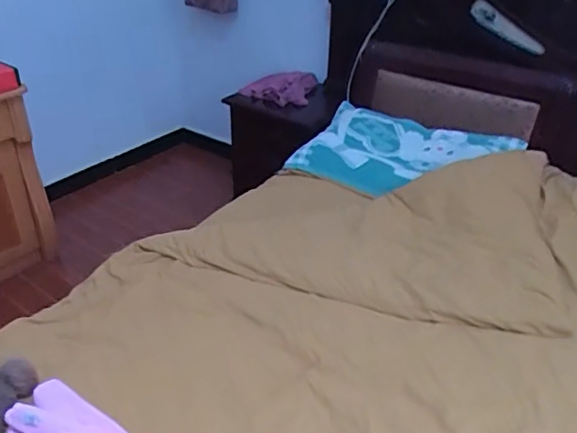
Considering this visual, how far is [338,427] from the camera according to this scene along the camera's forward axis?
103.9 cm

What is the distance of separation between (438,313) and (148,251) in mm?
725

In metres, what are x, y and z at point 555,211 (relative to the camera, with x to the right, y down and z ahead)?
(0.674, -0.013, 1.449)

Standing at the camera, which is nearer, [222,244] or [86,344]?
[86,344]

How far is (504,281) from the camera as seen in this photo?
1.302 m

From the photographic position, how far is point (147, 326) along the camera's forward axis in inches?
51.40

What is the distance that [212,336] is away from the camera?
128.4 cm

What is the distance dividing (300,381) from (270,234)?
45.6cm

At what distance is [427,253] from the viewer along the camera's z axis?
1406 millimetres

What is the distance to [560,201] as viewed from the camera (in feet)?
4.836

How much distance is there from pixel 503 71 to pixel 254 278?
1.091 m

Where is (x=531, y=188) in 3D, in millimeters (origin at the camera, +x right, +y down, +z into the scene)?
(639, -73, 1507)

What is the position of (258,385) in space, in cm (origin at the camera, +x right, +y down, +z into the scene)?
(-6.2, 35.0, 116.6)

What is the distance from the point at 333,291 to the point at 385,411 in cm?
35.8

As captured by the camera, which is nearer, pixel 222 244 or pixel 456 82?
pixel 222 244

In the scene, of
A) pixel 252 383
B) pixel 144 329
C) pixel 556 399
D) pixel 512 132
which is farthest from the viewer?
pixel 512 132

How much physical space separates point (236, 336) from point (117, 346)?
274 millimetres

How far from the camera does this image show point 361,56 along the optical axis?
6.422ft

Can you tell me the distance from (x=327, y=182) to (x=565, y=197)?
0.651 metres

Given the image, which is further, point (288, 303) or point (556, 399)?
point (288, 303)

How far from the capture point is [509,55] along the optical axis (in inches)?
70.81

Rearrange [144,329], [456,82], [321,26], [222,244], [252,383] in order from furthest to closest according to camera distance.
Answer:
[321,26]
[456,82]
[222,244]
[144,329]
[252,383]

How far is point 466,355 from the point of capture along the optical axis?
1183 mm
